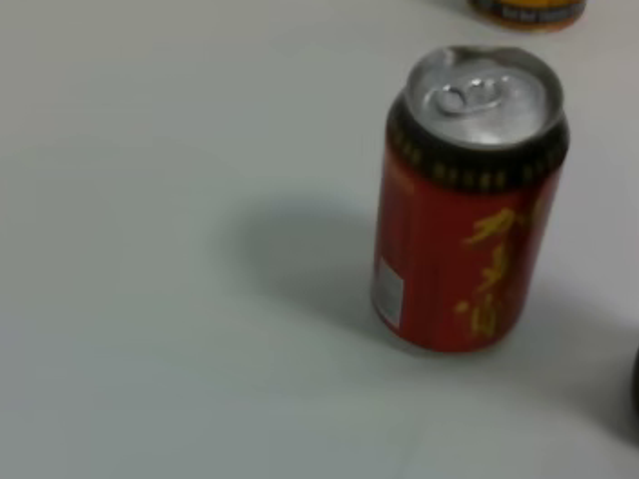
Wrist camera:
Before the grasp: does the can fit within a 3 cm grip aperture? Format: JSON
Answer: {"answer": false}
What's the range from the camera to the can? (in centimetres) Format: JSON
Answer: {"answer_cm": 38.6}
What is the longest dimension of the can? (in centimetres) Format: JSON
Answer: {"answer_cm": 12.0}
